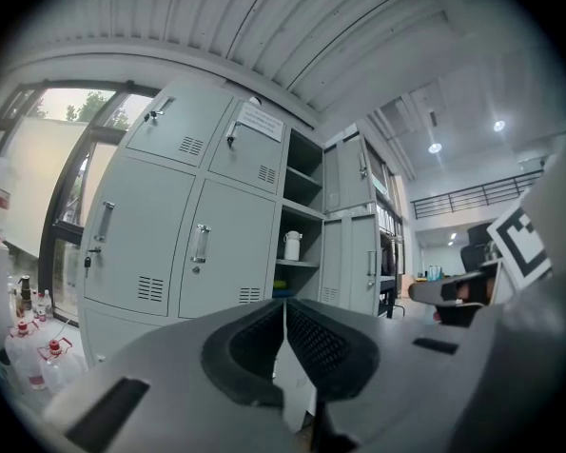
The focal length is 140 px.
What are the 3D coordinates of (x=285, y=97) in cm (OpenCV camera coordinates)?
(3.3, -137.7, 122.6)

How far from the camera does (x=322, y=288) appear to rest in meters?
0.617

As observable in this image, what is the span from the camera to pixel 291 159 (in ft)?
2.923

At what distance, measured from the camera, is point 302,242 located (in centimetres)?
86.6

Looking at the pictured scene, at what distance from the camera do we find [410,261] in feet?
12.053

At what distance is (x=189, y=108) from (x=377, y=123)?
493.4 cm

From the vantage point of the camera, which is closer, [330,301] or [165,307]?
[165,307]

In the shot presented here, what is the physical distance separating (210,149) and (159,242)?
341mm

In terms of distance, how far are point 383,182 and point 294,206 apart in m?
4.560

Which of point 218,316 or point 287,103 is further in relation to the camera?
point 287,103

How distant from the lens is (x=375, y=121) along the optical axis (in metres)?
3.186

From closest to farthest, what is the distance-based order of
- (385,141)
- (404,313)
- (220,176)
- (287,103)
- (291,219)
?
(220,176)
(291,219)
(287,103)
(404,313)
(385,141)

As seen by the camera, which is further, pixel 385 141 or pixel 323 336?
pixel 385 141

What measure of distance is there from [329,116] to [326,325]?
6.236 ft

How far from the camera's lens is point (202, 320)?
0.229 ft

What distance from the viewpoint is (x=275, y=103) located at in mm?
1293

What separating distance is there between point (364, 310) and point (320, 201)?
58.7cm

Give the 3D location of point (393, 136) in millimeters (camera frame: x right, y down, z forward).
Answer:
(3521, -2866, 3470)

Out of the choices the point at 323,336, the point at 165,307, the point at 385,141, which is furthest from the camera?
the point at 385,141

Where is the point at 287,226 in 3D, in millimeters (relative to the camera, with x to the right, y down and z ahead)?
(31, -3, 942)

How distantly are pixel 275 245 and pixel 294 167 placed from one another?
66.2 cm

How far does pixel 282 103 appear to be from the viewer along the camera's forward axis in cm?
126.2

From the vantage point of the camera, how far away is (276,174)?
0.573 meters
